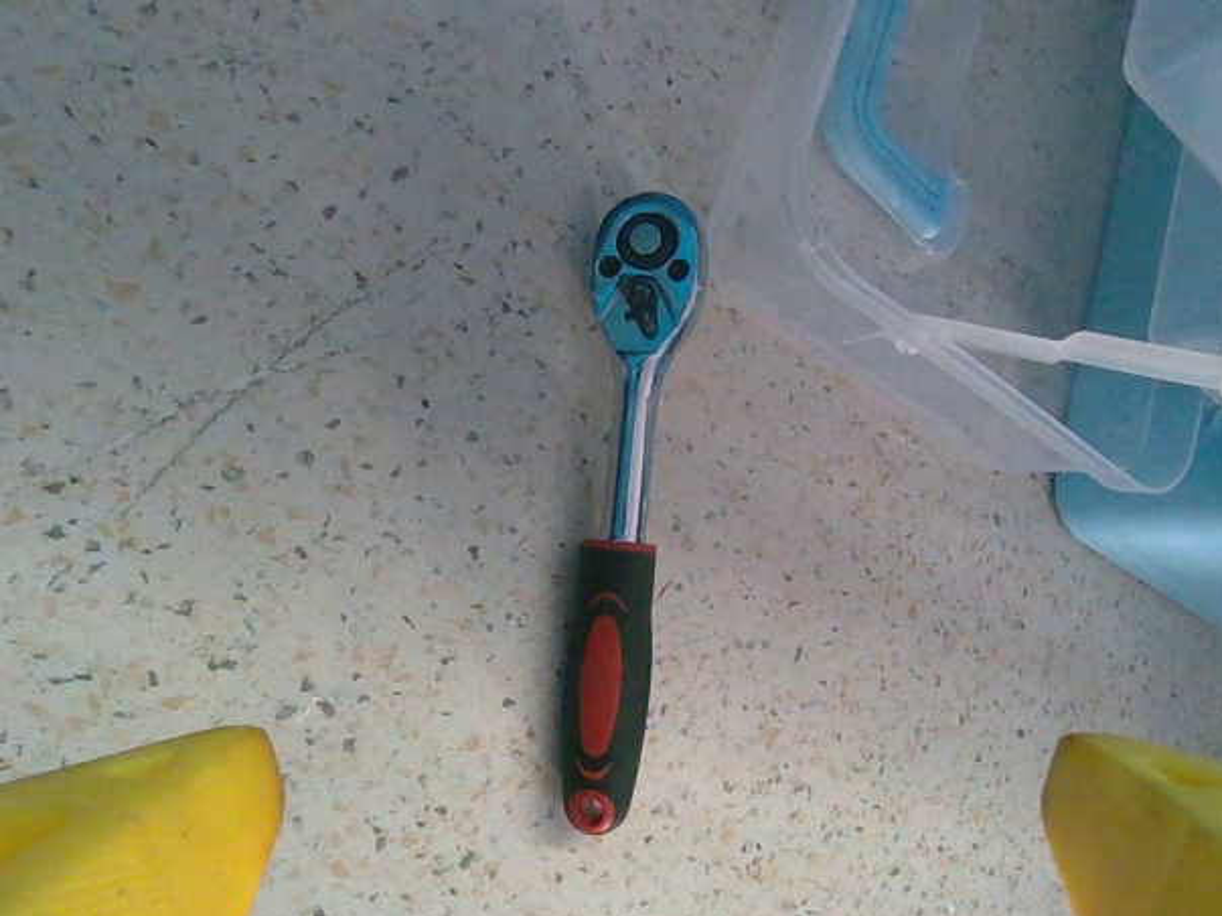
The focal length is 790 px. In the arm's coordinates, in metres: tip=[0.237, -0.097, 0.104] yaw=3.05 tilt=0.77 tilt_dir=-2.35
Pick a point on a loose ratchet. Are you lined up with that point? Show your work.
Loose ratchet: pixel (619, 588)
Spot straight below the gripper: (435, 674)
Offset right in the picture ≈ 0.036 m
Offset up in the picture ≈ 0.018 m
Picture right, in the arm's axes = (cos(yaw), sin(yaw)) = (cos(3.05), sin(3.05)) = (-0.996, 0.091)
Picture up, in the arm's axes = (-sin(yaw), cos(yaw)) = (-0.091, -0.996)
Move = offset right · picture right + offset up · picture up = 0.036 · (-0.996, 0.091) + 0.018 · (-0.091, -0.996) = (-0.037, -0.015) m
Target = tip + move = (0.237, -0.097) + (-0.037, -0.015) = (0.200, -0.112) m
Length of the move = √((-0.037)² + (-0.015)²) = 0.040 m
Lined up (within 0.02 m)? 0.040 ≥ 0.02, so no
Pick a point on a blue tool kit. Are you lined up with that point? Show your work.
Blue tool kit: pixel (1196, 548)
Spot straight below the gripper: (435, 674)
Offset right in the picture ≈ 0.235 m
Offset up in the picture ≈ 0.030 m
Picture right, in the arm's axes = (cos(yaw), sin(yaw)) = (cos(3.05), sin(3.05)) = (-0.996, 0.091)
Picture up, in the arm's axes = (-sin(yaw), cos(yaw)) = (-0.091, -0.996)
Move = offset right · picture right + offset up · picture up = 0.235 · (-0.996, 0.091) + 0.030 · (-0.091, -0.996) = (-0.237, -0.008) m
Target = tip + move = (0.237, -0.097) + (-0.237, -0.008) = (0.000, -0.105) m
Length of the move = √((-0.237)² + (-0.008)²) = 0.237 m
Lined up (within 0.02 m)? 0.237 ≥ 0.02, so no
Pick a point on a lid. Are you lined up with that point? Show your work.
Lid: pixel (953, 304)
Spot straight below the gripper: (435, 674)
Offset right in the picture ≈ 0.170 m
Offset up in the picture ≈ 0.112 m
Picture right, in the arm's axes = (cos(yaw), sin(yaw)) = (cos(3.05), sin(3.05)) = (-0.996, 0.091)
Picture up, in the arm's axes = (-sin(yaw), cos(yaw)) = (-0.091, -0.996)
Move = offset right · picture right + offset up · picture up = 0.170 · (-0.996, 0.091) + 0.112 · (-0.091, -0.996) = (-0.180, -0.096) m
Target = tip + move = (0.237, -0.097) + (-0.180, -0.096) = (0.057, -0.193) m
Length of the move = √((-0.180)² + (-0.096)²) = 0.204 m
Lined up (within 0.02 m)? 0.204 ≥ 0.02, so no
